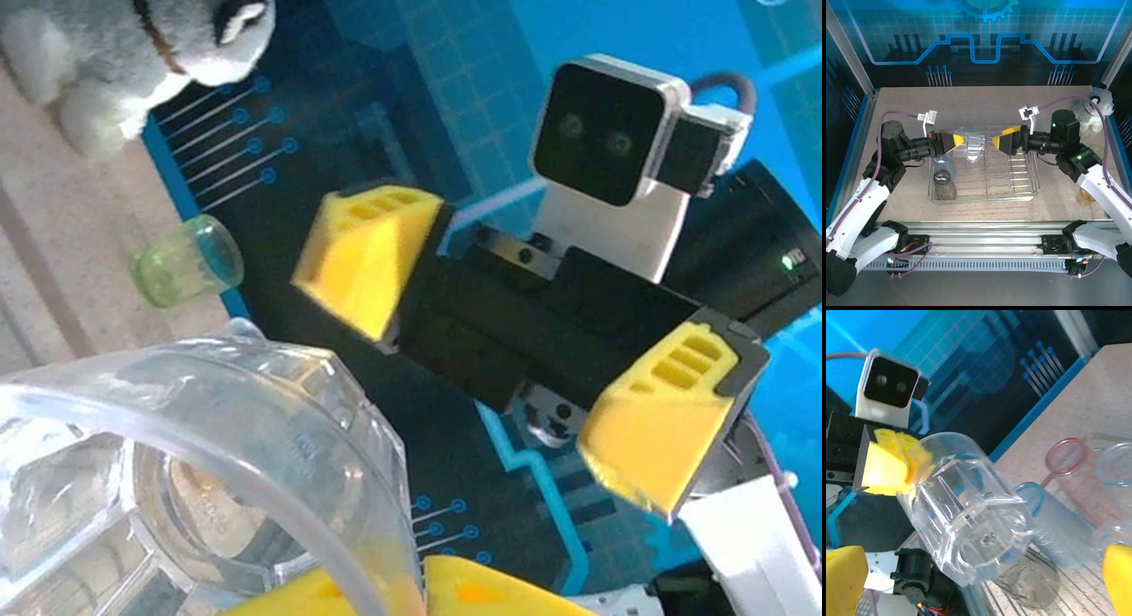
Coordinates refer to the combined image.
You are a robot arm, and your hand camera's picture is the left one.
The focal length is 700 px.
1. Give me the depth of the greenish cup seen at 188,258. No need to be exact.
64 cm.
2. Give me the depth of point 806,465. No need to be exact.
74 cm.
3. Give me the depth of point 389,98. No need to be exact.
76 cm.
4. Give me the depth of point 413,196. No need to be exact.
25 cm.
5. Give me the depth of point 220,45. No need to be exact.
59 cm.
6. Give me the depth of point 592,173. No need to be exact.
24 cm.
